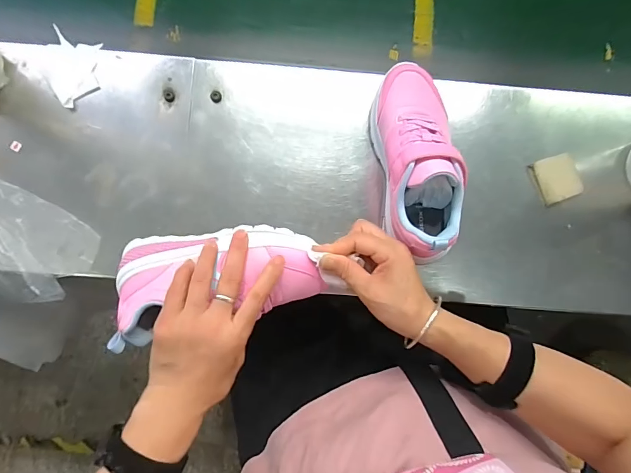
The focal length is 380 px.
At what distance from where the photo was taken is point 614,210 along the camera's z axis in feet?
1.540

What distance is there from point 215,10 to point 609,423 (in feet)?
1.997

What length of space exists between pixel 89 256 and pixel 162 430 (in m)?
0.248

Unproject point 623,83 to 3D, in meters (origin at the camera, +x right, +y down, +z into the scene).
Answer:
(0.396, -0.197, 0.484)

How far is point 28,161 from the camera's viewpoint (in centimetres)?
45.7

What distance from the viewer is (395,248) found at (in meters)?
0.357

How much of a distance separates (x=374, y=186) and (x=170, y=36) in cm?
32.5

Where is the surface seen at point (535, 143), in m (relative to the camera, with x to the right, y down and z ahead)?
(0.270, -0.115, 0.464)

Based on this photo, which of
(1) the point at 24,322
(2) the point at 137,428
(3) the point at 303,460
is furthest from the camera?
(1) the point at 24,322

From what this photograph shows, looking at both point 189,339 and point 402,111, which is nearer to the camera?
point 189,339

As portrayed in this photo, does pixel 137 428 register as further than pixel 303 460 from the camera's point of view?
No

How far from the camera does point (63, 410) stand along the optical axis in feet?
3.943

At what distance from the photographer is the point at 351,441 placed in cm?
35.8

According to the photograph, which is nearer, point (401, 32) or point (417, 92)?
point (417, 92)

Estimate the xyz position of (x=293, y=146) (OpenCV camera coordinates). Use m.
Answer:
(-0.027, -0.108, 0.455)

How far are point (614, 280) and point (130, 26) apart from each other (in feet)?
2.279

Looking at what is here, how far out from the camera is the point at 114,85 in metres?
0.460

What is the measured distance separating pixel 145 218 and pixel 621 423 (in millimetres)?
500

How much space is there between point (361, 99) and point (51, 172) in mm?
385

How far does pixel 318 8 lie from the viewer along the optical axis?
1.632 feet

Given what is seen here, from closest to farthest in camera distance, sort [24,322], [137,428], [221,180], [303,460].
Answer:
[137,428]
[303,460]
[221,180]
[24,322]

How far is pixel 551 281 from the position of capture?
0.470 meters

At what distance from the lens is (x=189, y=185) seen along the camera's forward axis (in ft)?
1.503
